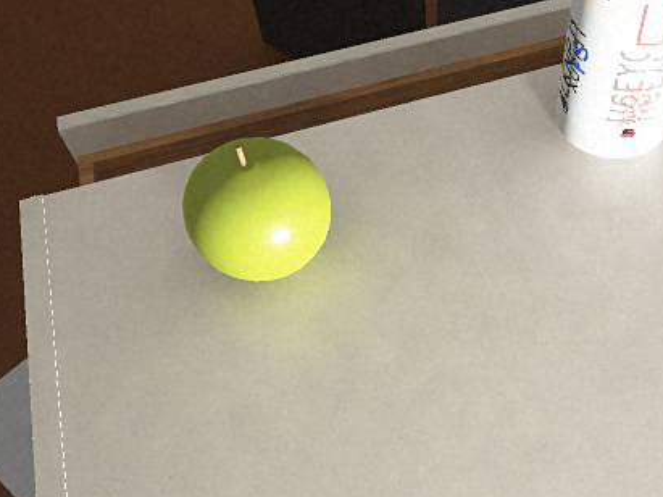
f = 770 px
what depth is the spot at pixel (579, 278) at
In inches, please. Answer in JSON. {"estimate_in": 13.9}
depth from camera for the spot at pixel (178, 16)
In inches, please. Answer in JSON. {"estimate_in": 103.5}
Estimate how far from the lens the spot at pixel (460, 47) is. In inches, please. Answer in JSON. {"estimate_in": 19.6}
camera to the spot at pixel (386, 118) distance pls
In inches, please. Answer in JSON. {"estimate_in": 17.0}
What's the camera's distance to the spot at pixel (323, 233), in inches? Answer in JSON. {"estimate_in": 13.9}
